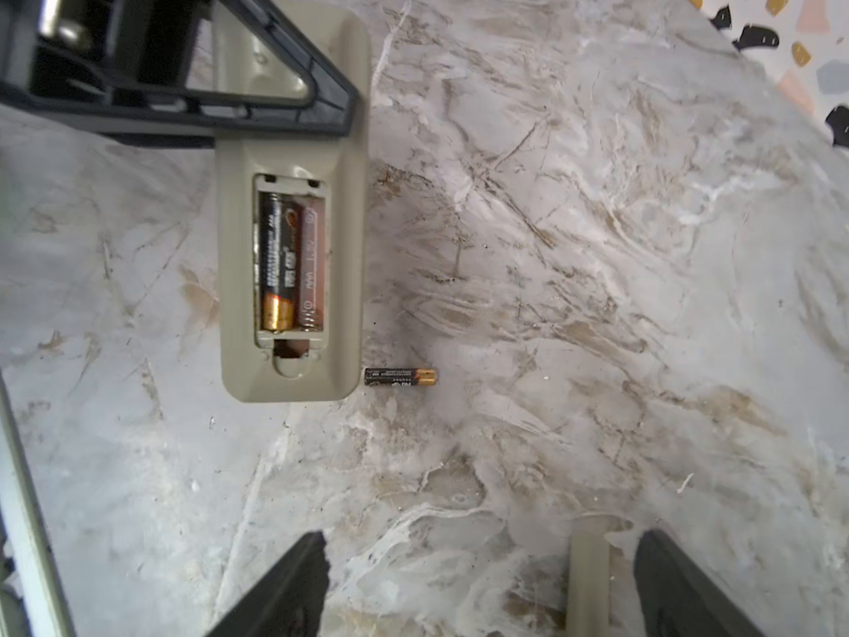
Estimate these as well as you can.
How much more forward travel do the fingers need to be level with the seated battery at (278, 261)?
A) 161 millimeters
B) 76 millimeters
-> B) 76 millimeters
Say whether the seated battery at (278, 261) is left of the gripper.
A) No
B) Yes
-> B) Yes
What up/down adjustment of the end effector, in its own frame, centers it on the remote control at (288, 167)?
A) 68 millimeters up
B) 68 millimeters down
-> A) 68 millimeters up
Under 400 millimeters from my fingertips to the loose battery at (401, 375)?
A) Yes
B) No
-> A) Yes
